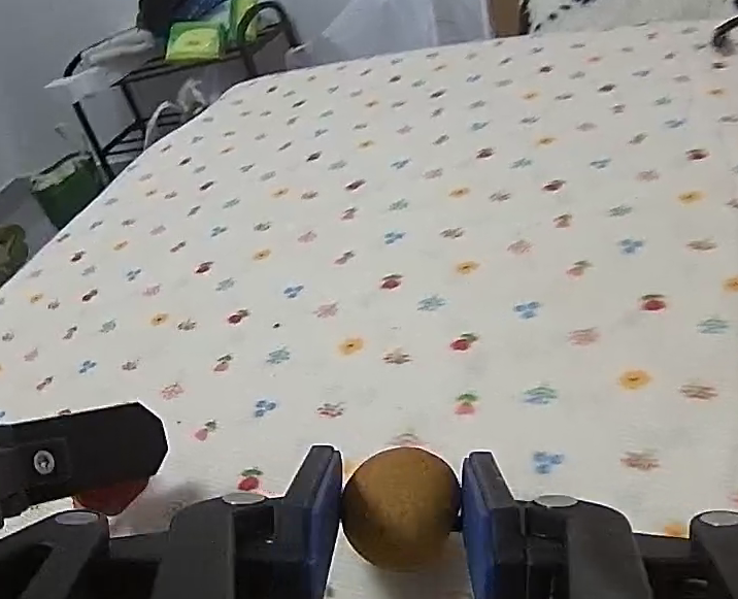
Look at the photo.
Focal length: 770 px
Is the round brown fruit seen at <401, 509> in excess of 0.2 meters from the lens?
nope

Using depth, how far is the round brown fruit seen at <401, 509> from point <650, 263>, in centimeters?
approx 13.6 centimeters

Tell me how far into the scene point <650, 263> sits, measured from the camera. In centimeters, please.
About 22.5 centimeters.

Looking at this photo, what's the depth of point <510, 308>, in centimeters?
The camera is 22.9 centimeters from point <510, 308>.

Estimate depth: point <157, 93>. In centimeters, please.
Its depth is about 189.1 centimeters.

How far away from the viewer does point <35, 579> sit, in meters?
0.075 meters from the camera.

